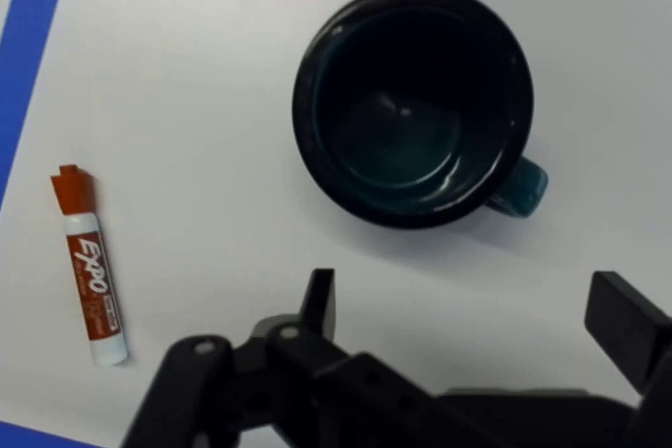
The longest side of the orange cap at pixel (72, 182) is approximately 3 centimetres.
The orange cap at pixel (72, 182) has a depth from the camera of 27 centimetres.
